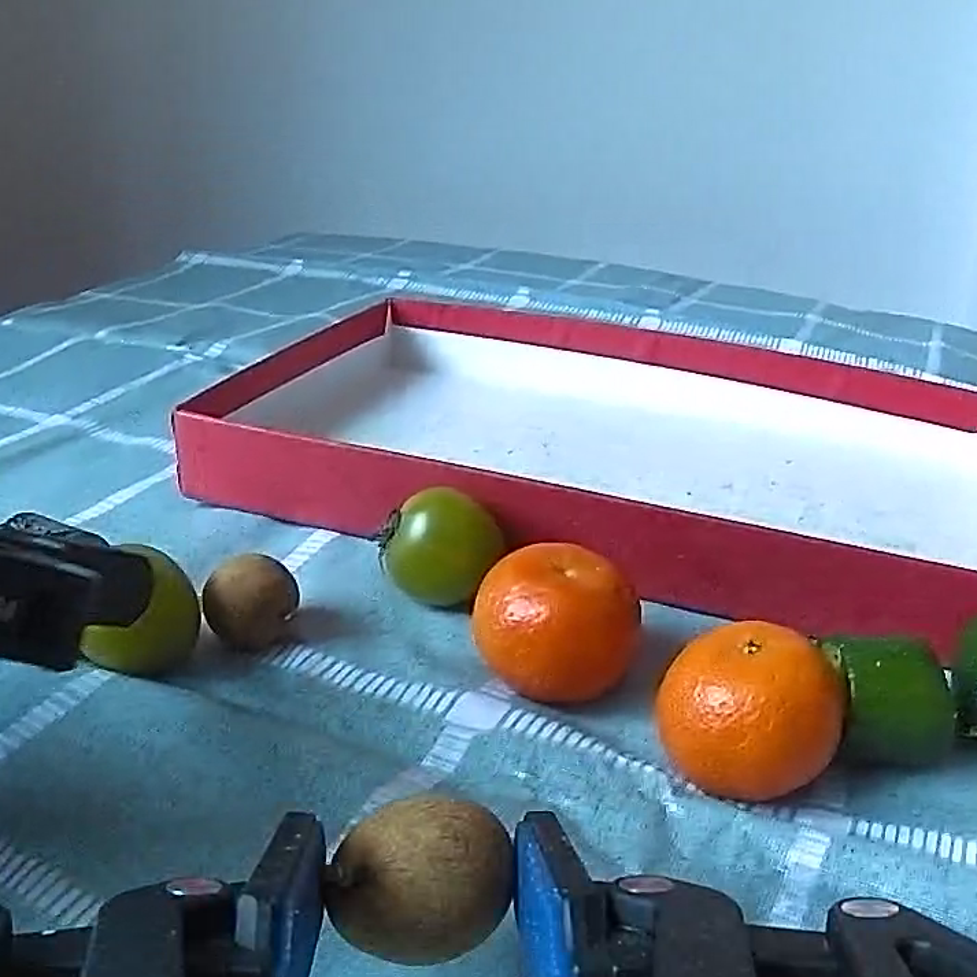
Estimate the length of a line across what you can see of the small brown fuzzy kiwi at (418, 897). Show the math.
True size ≈ 2.4 cm
Endpoints: (418, 795), (418, 965)
Size in the image = 965 − 795 = 170 px
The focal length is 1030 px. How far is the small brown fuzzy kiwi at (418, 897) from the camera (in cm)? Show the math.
Depth = focal length × true size ÷ size in the image = 1030 × 2.4 ÷ 170 = 14.5 cm
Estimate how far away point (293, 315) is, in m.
0.623
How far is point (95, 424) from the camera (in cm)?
45.1
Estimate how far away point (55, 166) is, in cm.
107.2
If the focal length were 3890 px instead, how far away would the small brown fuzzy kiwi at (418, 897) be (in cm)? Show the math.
Depth = focal length × true size ÷ size in the image = 3890 × 2.4 ÷ 170 = 54.9 cm
